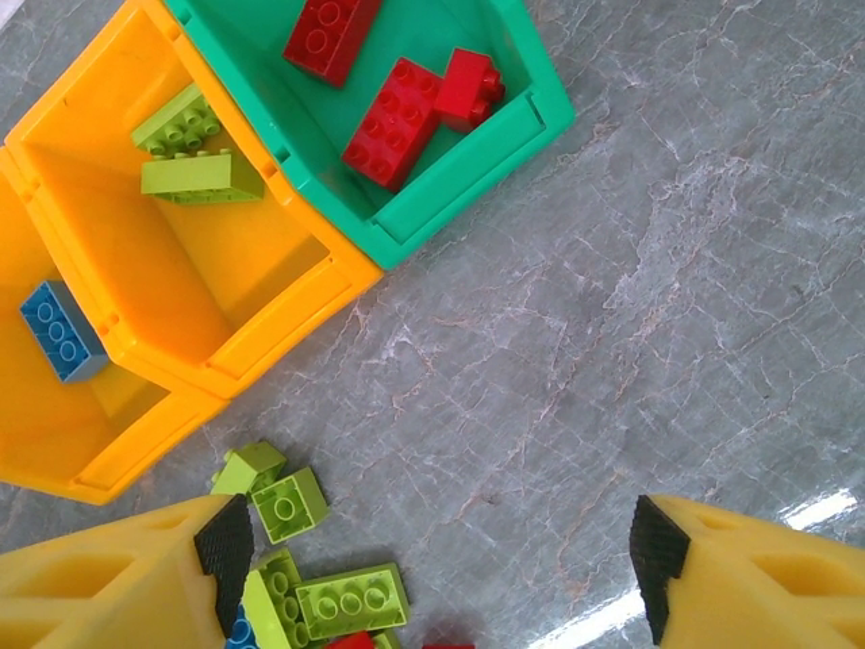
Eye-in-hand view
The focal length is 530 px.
Operator: From the camera's view, which side of the lime green brick at pixel x=361, y=601 should you push, right or left, to slide it away from the blue brick at pixel x=68, y=338?
Options: left | right
Robot: left
Operator: If you listed the objects in the order a Hebrew reader scans a line, which comes last, the blue brick at pixel x=68, y=338 or the lime green brick at pixel x=361, y=601?
Options: the lime green brick | the blue brick
Robot: the blue brick
